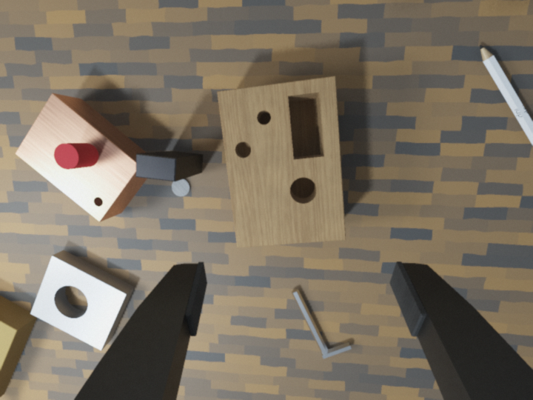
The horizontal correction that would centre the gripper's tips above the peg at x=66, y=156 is 18.6 centimeters.
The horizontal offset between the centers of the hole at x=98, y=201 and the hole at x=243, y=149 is 14.2 centimeters.
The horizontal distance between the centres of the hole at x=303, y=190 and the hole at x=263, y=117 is 6.5 centimeters.
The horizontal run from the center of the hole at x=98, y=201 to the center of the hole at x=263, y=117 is 16.7 centimeters.
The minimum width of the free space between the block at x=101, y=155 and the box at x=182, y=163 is 1.3 centimeters.
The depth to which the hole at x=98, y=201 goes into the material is 1.1 centimeters.
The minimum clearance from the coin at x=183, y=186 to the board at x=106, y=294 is 11.4 centimeters.
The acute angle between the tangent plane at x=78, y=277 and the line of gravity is 90°.
